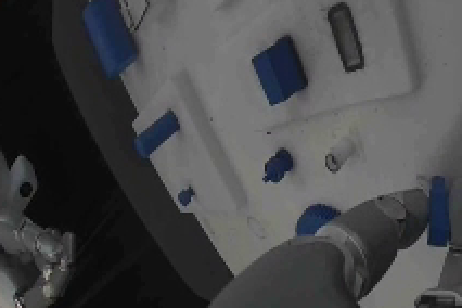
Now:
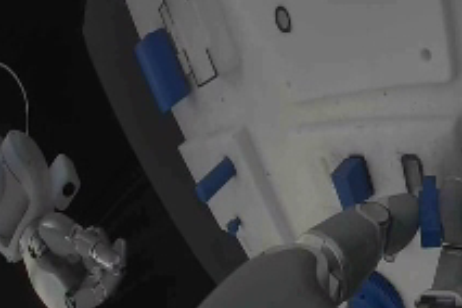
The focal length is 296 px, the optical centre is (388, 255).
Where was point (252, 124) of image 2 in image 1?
[190, 62]
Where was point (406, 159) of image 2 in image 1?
[332, 13]
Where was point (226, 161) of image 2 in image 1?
[169, 114]
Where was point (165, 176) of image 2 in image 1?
[132, 174]
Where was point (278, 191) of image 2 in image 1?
[222, 138]
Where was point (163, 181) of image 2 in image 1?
[132, 180]
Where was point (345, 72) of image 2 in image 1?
out of view
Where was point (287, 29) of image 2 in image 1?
out of view
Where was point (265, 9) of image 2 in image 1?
out of view
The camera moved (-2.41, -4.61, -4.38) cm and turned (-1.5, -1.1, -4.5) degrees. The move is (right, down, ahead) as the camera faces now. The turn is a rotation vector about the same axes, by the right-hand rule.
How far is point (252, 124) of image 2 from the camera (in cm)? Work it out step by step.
Match in image 1: (190, 62)
Lens distortion: too large to triangulate
Depth ≈ 21.8 cm
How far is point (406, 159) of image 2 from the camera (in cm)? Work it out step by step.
Match in image 1: (332, 13)
Lens distortion: too large to triangulate
Depth ≈ 15.0 cm
